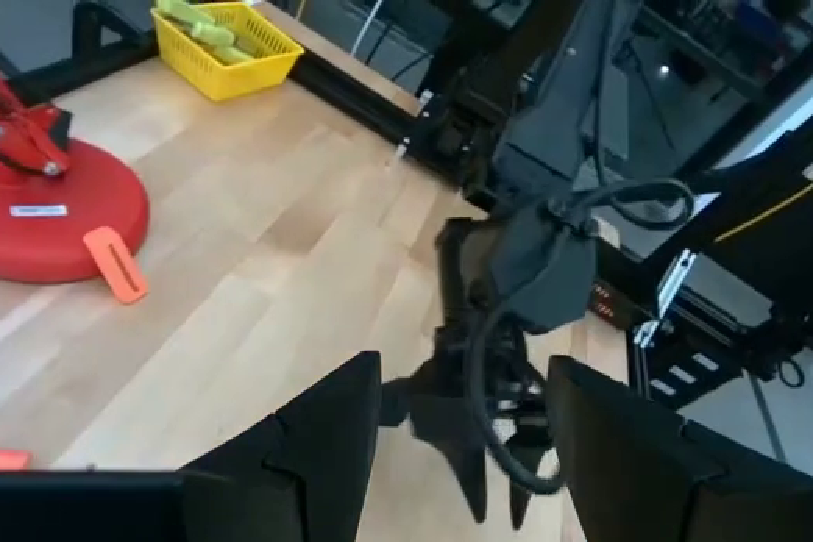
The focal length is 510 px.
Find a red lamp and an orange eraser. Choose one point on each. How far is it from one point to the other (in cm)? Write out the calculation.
Red lamp: at (24, 188), depth ≈ 38.5 cm
Orange eraser: at (103, 241), depth ≈ 37.8 cm
Difference across the image ≈ 7.8 cm
Depth difference = 38.5 - 37.8 = 0.7 cm
Distance = √(difference across the image² + depth difference²) = √(7.8² + 0.7²) = 7.8 cm
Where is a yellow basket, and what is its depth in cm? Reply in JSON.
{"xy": [225, 80], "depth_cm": 58.5}
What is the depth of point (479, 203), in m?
0.337
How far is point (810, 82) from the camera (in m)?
2.945
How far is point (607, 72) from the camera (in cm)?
35.5
